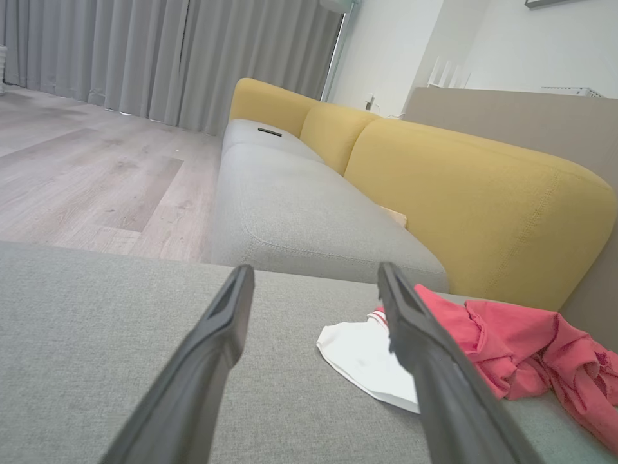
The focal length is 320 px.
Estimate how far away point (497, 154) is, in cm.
82.1
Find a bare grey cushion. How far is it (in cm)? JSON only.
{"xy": [297, 223], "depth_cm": 70.5}
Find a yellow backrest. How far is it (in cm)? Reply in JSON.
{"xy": [509, 210], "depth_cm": 73.6}
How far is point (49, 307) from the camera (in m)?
0.270
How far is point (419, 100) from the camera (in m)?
1.704
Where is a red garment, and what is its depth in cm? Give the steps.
Pixel: (532, 355)
Edge pixels: (512, 399), (553, 312)
Apparent size = sqrt((553 - 512)**2 + (399 - 312)**2) = 96 px
Physical size ~ 10.5 cm
Depth = focal length * physical size / apparent size = 320 * 10.5 / 96 = 35.0 cm
